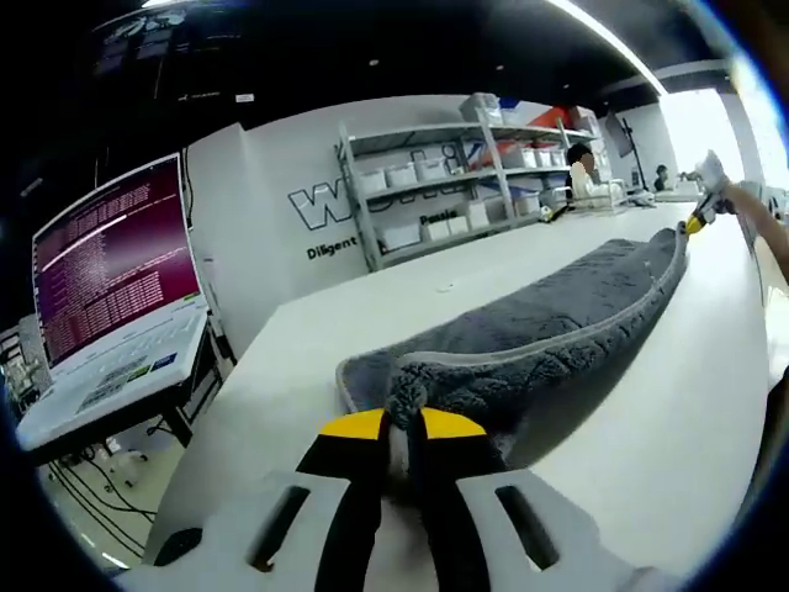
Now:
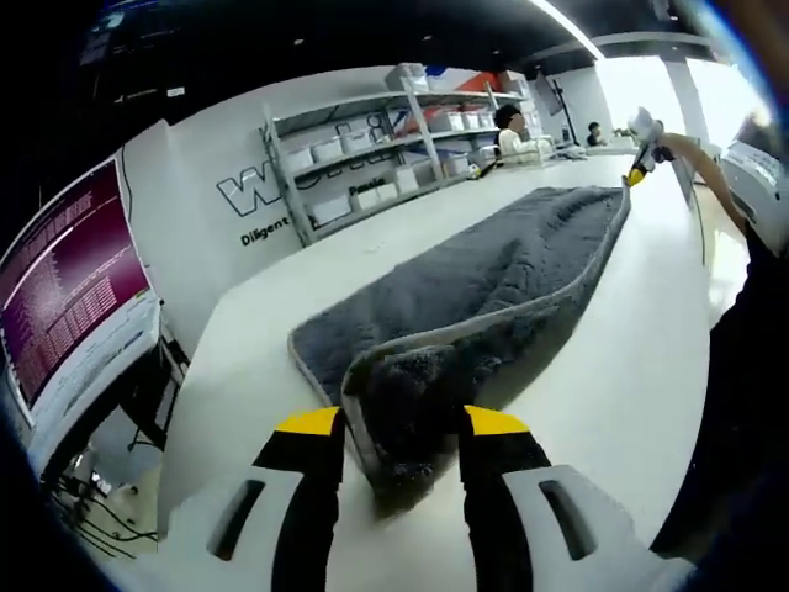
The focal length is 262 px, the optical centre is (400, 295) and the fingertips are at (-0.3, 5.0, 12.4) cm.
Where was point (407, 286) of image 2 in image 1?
[476, 340]
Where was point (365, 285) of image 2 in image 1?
[431, 328]
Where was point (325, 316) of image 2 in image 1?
[381, 356]
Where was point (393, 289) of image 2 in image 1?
[460, 338]
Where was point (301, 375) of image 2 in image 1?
[345, 408]
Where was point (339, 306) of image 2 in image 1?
[400, 346]
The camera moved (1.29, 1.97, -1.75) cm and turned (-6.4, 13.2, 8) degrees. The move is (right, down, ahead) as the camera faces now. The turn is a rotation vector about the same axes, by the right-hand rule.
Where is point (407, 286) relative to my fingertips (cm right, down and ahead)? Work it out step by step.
In image 1: (476, 340)
Lens distortion: small
Without the rotation = (476, 340) rotated by (6.4, -13.2, -8) degrees = (416, 303)
Disparity in y = 303 − 286 = 17 px
Pixels from centre = 303 − 295 = 8 px
Depth = (focal length × move down − pixels from centre × move ahead) ÷ disparity = (262 × 1.97 − 8 × (-1.75)) ÷ 17 = (516.14 − (-14)) ÷ 17 = 530.14 ÷ 17 = 31.2 cm
Right of the camera = (x − centre x) × depth ÷ focal length = (407 − 400) × 31.2 ÷ 262 = 0.8 cm
Down from the camera = (y − centre y) × depth ÷ focal length = (286 − 295) × 31.2 ÷ 262 = -1.1 cm
From the fingertips = (right, down, depth) − fingertips = (0.8, -1.1, 31.2) − (-0.3, 5.0, 12.4) = (1.1, -6.1, 18.8) cm
Between the fingers? no
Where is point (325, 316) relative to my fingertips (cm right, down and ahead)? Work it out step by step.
In image 1: (381, 356)
Lens distortion: small
Without the rotation = (381, 356) rotated by (6.4, -13.2, -8) degrees = (326, 334)
Disparity in y = 334 − 316 = 18 px
Pixels from centre = 334 − 295 = 39 px
Depth = (focal length × move down − pixels from centre × move ahead) ÷ disparity = (262 × 1.97 − 39 × (-1.75)) ÷ 18 = (516.14 − (-68.25)) ÷ 18 = 584.39 ÷ 18 = 32.5 cm
Right of the camera ≈ -9.5 cm
Down from the camera ≈ 2.7 cm
From the fingertips = (right, down, depth) − fingertips = (-9.5, 2.7, 32.5) − (-0.3, 5.0, 12.4) = (-9.2, -2.3, 20.1) cm
Between the fingers? no
